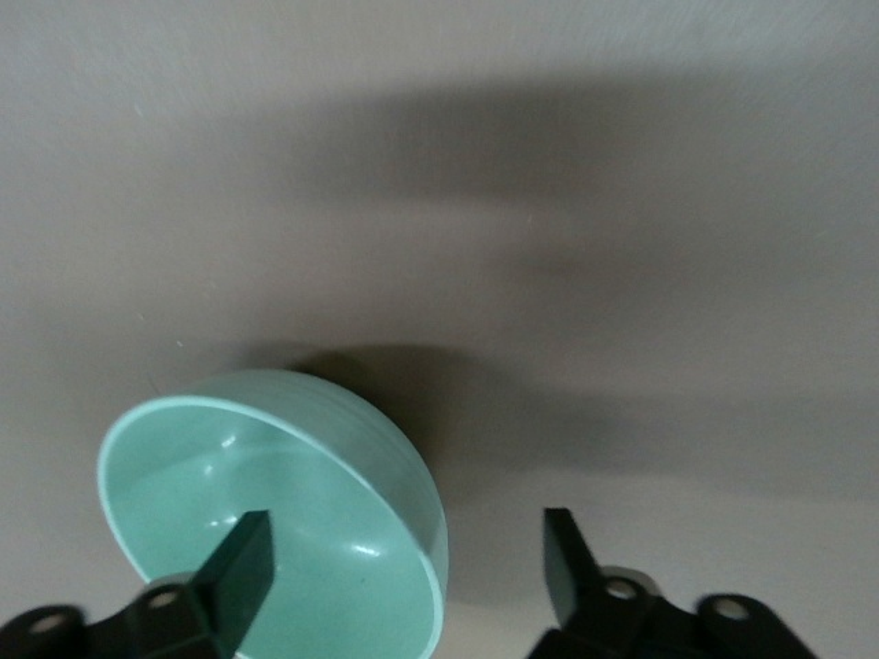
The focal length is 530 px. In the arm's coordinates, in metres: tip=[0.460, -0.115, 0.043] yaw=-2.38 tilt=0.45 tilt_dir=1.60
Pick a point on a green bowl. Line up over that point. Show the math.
Green bowl: pixel (386, 562)
Where the gripper would land: (410, 519)
Error right in the image ~ -0.028 m
Error up in the image ~ -0.067 m
Image right, in the arm's axes = (cos(yaw), sin(yaw)) = (cos(-2.38), sin(-2.38)) = (-0.724, -0.690)
Image up, in the arm's axes = (-sin(yaw), cos(yaw)) = (0.690, -0.724)
Move = error right * image right + error up * image up = -0.028 * (-0.724, -0.690) + (-0.067) * (0.690, -0.724) = (-0.026, 0.068) m
Goal = tip + move = (0.460, -0.115) + (-0.026, 0.068) = (0.434, -0.047) m
Distance to move = sqrt((-0.026)**2 + 0.068**2) = 0.073 m
Lined up before the move (within 0.02 m)? 0.073 >= 0.02, so no
